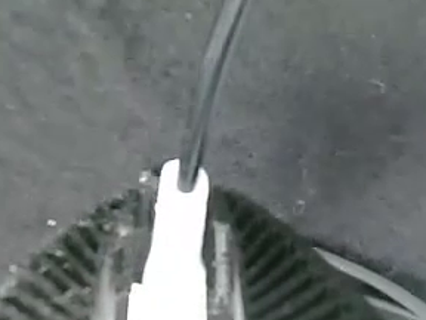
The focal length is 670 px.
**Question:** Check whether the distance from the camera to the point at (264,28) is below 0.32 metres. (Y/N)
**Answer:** Y.

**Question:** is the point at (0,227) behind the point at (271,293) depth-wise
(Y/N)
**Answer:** Y.

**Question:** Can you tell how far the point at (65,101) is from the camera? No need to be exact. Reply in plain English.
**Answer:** The camera is 0.18 metres from the point at (65,101).

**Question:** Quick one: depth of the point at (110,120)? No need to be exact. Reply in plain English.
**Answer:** 0.18 metres, roughly.

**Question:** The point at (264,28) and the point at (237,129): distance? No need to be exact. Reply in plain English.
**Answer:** I get 0.03 metres.

